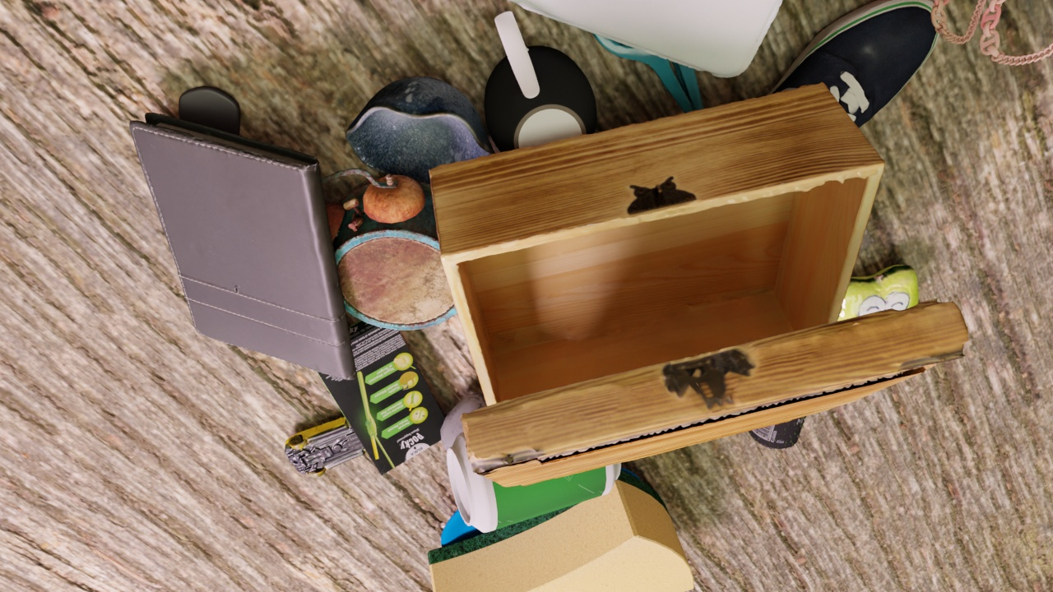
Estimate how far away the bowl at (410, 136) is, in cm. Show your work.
Edge pixels: (358, 157), (472, 103)
Actual size ≈ 9.6 cm
Size in the image = √((472 - 358)² + (157 - 103)²) = 126 px
Focal length ≈ 750 px
Depth = focal length · actual size / size in the image = 750 · 9.6 / 126 = 57.1 cm
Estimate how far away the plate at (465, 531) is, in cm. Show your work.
Edge pixels: (441, 534), (640, 477)
Actual size ≈ 22.3 cm
Size in the image = √((640 - 441)² + (534 - 477)²) = 207 px
Depth = focal length · actual size / size in the image = 750 · 22.3 / 207 = 80.8 cm
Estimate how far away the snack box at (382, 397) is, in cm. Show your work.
Edge pixels: (352, 326), (425, 449)
Actual size ≈ 13.5 cm
Size in the image = √((425 - 352)² + (449 - 326)²) = 143 px
Depth = focal length · actual size / size in the image = 750 · 13.5 / 143 = 70.8 cm
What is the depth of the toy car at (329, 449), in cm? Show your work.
Edge pixels: (290, 462), (355, 433)
Actual size ≈ 7.1 cm
Size in the image = √((355 - 290)² + (462 - 433)²) = 71 px
Depth = focal length · actual size / size in the image = 750 · 7.1 / 71 = 75.0 cm
